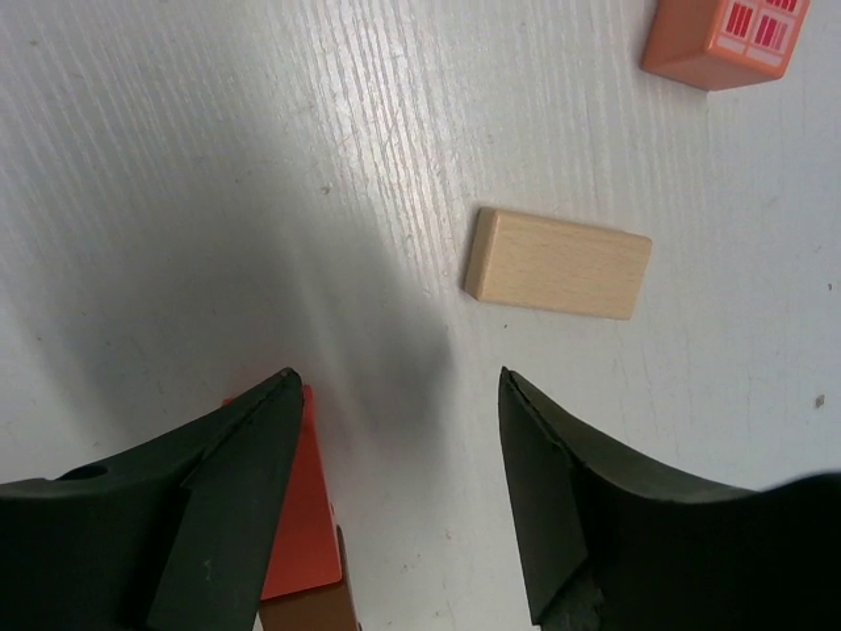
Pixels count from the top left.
Compute the norm of the vector from the orange cube at (707, 45) to the brown block at (530, 262).
A: 0.078m B: 0.165m
A: 0.078m
Okay, and how long is the brown block at (530, 262)?
A: 0.061m B: 0.023m C: 0.038m
A: 0.061m
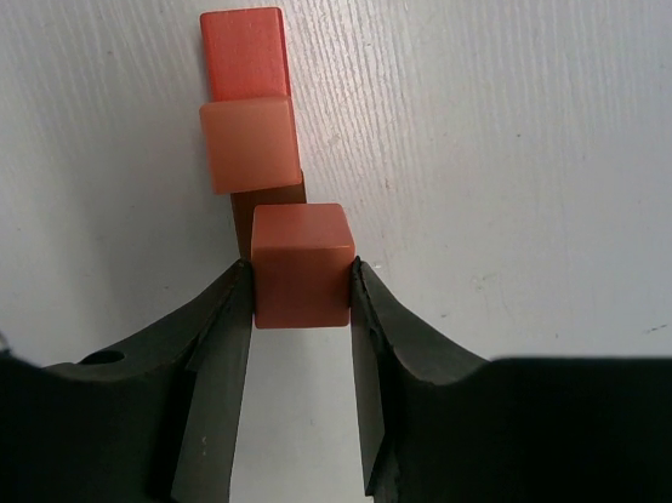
Okay, and how long is the orange-red cube at (302, 241)?
A: 0.025m B: 0.041m C: 0.015m
B: 0.041m
